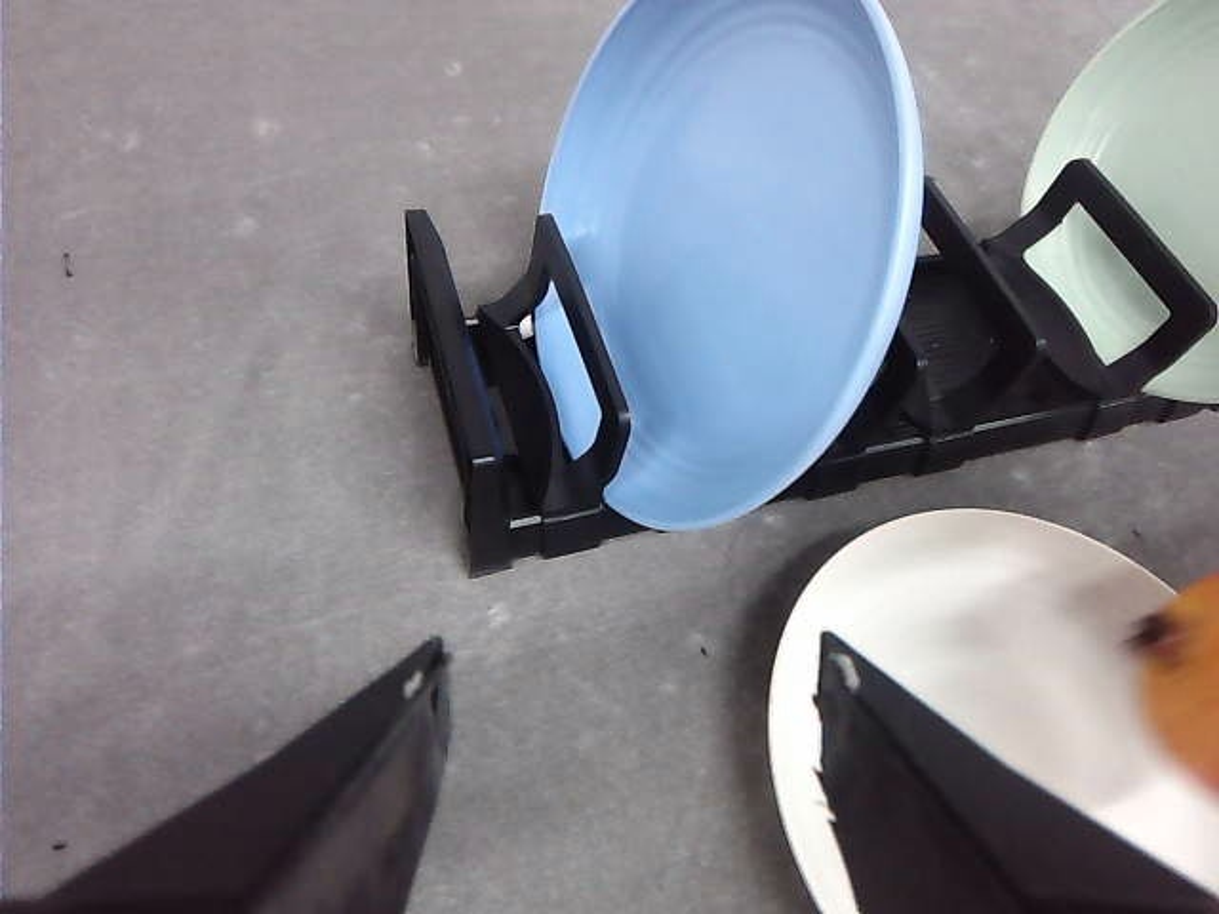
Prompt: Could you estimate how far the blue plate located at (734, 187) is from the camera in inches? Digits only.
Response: 12.4

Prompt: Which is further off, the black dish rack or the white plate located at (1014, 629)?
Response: black dish rack

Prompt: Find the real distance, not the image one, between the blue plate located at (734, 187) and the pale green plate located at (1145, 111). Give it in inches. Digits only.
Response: 10.4

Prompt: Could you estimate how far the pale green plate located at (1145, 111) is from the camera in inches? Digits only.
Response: 17.2

